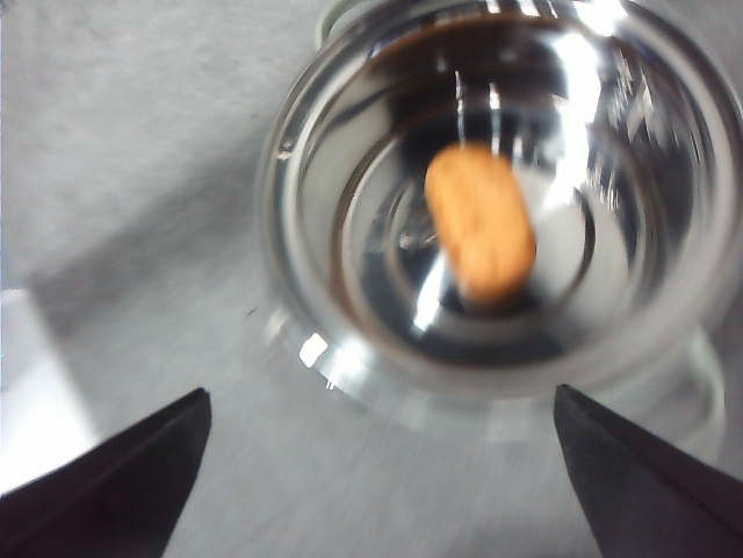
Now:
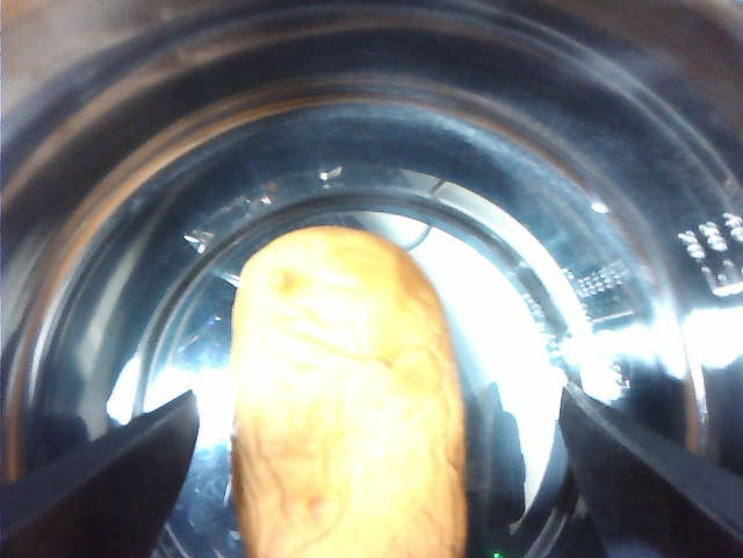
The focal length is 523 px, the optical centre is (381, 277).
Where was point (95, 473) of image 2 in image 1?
on the gripper
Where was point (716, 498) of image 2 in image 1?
on the gripper
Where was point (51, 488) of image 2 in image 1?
on the gripper
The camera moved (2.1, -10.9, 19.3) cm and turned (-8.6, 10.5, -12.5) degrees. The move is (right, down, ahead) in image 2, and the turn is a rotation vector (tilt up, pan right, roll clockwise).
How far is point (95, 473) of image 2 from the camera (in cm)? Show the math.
Same point in image 1: it moves with the camera, so can't triangulate
Depth ≈ 8.4 cm
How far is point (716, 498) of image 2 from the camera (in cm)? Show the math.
Same point in image 1: it moves with the camera, so can't triangulate
Depth ≈ 7.7 cm
